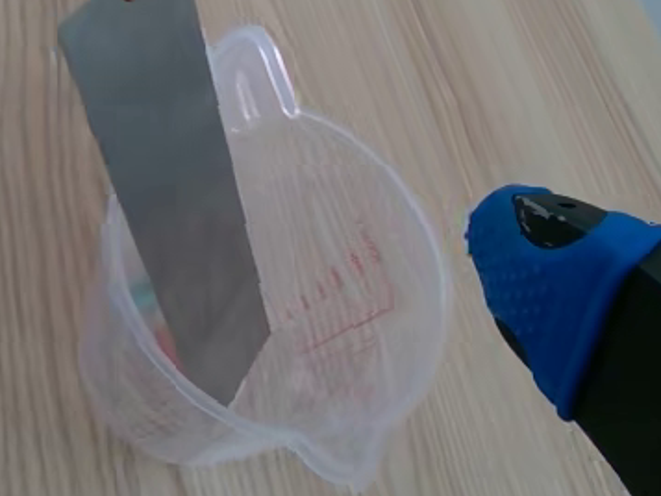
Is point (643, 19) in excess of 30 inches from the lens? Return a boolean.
False
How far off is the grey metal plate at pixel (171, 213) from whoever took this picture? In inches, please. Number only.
7.0
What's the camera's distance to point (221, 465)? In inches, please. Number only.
9.5
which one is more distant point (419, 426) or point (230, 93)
point (419, 426)
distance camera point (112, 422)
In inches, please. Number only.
8.6
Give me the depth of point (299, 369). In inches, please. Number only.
10.6
